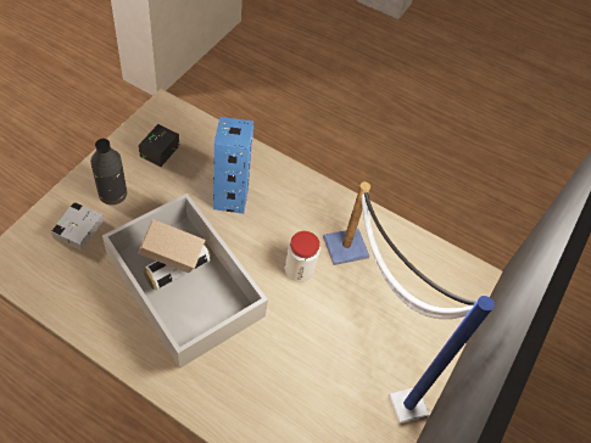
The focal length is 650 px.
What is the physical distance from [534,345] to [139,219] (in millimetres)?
832

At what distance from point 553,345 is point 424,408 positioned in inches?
41.72

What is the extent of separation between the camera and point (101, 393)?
6.114ft

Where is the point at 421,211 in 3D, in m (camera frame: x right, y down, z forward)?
(0.445, -0.038, 2.359)

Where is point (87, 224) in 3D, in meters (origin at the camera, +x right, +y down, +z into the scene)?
(-0.444, 0.007, 1.353)

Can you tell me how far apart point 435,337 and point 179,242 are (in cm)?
54.4

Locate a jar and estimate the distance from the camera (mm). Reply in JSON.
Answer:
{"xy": [302, 256], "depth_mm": 1276}

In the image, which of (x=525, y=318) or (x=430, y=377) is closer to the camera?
(x=525, y=318)

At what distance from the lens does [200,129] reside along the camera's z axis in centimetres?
157.1

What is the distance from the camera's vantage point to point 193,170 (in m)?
1.497

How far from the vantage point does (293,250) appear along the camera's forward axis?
1281 millimetres

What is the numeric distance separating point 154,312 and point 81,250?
0.257m

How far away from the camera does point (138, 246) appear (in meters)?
1.365

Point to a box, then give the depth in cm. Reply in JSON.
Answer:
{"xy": [232, 164], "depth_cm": 130.5}

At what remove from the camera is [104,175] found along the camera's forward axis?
1332 millimetres

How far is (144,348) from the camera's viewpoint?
124.3cm

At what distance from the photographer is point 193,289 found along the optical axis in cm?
132.3
